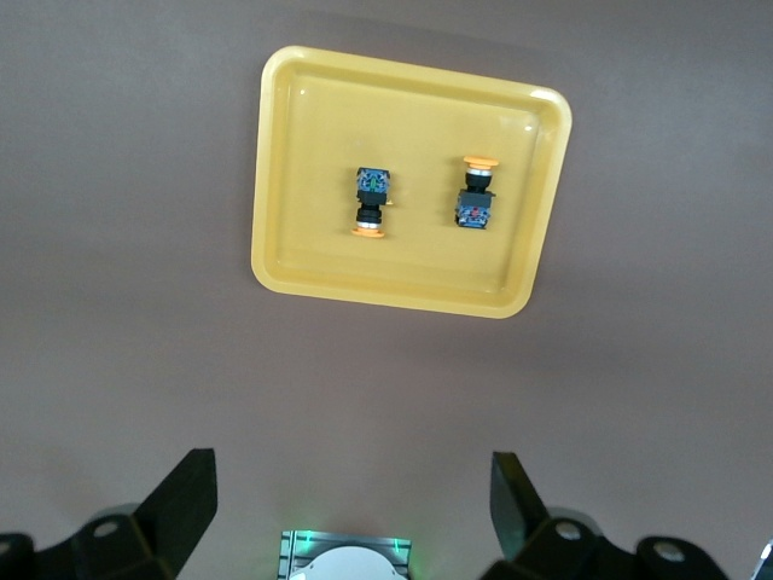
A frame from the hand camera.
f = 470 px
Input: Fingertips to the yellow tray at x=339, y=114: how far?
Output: 44.2 centimetres
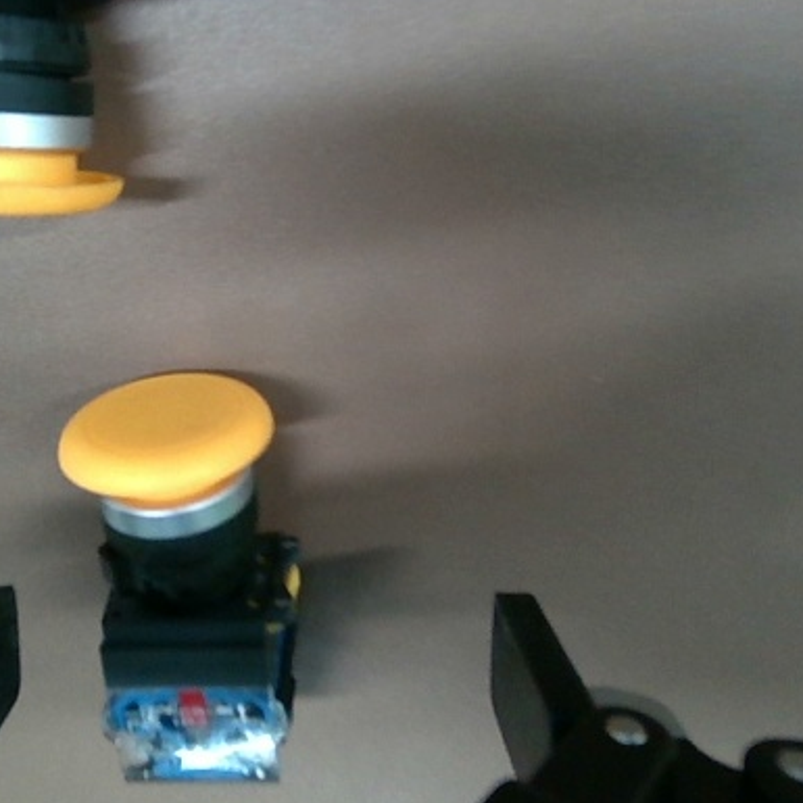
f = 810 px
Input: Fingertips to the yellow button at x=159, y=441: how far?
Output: 4.7 centimetres
